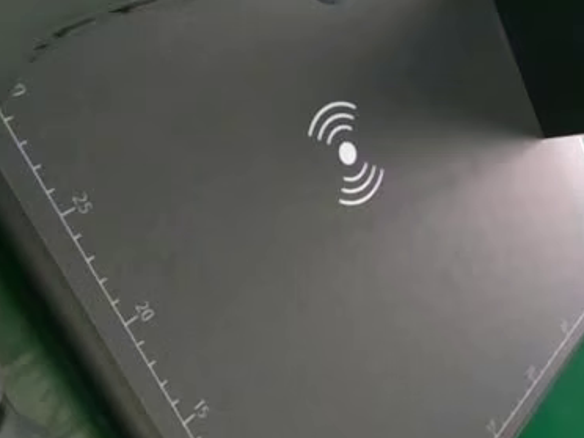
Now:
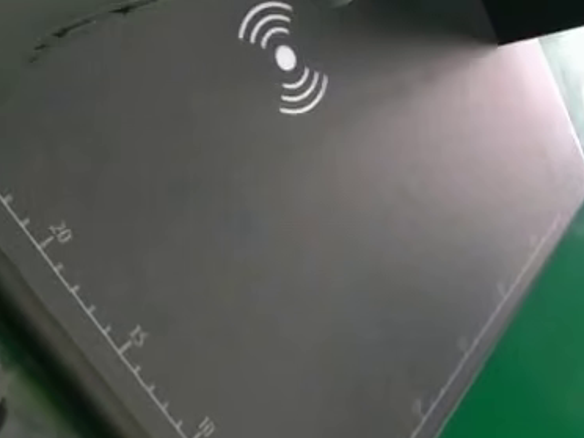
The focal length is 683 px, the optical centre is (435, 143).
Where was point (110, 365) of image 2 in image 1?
[177, 432]
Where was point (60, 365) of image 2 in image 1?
[134, 429]
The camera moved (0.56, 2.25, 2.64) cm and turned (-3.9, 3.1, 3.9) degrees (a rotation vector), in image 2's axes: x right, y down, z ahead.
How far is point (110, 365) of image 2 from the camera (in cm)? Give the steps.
In image 1: (177, 432)
Lens distortion: small
Corrected for the turn = (177, 432) rotated by (3.9, -3.1, -3.9) degrees = (160, 402)
Shift in x = 160 − 110 = 50 px
Pixels from centre = 160 − 435 = -275 px
Depth = (focal length × move right − pixels from centre × move ahead) / shift = (683 × 0.56 − (-275) × 2.64) / 50 = (382.48 − (-726)) / 50 = 1108.48 / 50 = 22.2 cm
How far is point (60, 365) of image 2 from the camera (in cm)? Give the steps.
In image 1: (134, 429)
Lens distortion: small
Corrected for the turn = (134, 429) rotated by (3.9, -3.1, -3.9) degrees = (116, 403)
Shift in x = 116 − 60 = 56 px
Pixels from centre = 116 − 435 = -319 px
Depth = (focal length × move right − pixels from centre × move ahead) / shift = (683 × 0.56 − (-319) × 2.64) / 56 = (382.48 − (-842.16)) / 56 = 1224.64 / 56 = 21.9 cm
